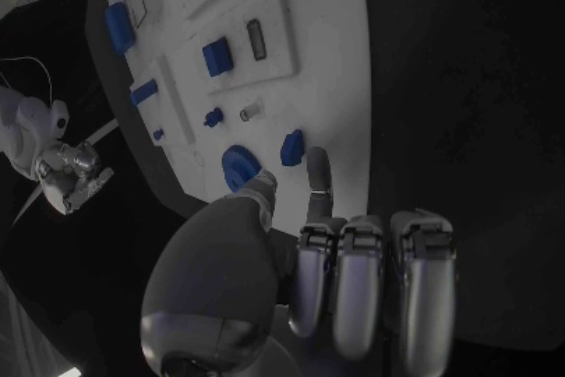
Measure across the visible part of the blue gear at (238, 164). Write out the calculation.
True size ~ 4.0 cm
Endpoints: (224, 176), (252, 154)
Size in the image = sqrt((252 - 224)**2 + (176 - 154)**2) = 36 px
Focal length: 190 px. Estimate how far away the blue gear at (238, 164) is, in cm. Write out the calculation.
Distance from the camera = focal length * true size / size in the image = 190 * 4.0 / 36 = 21.1 cm
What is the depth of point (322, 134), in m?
0.145
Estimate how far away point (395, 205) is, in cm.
14.5
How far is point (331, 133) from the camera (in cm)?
14.0
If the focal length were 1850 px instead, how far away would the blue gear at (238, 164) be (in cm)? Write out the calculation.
Distance from the camera = focal length * true size / size in the image = 1850 * 4.0 / 36 = 205.6 cm
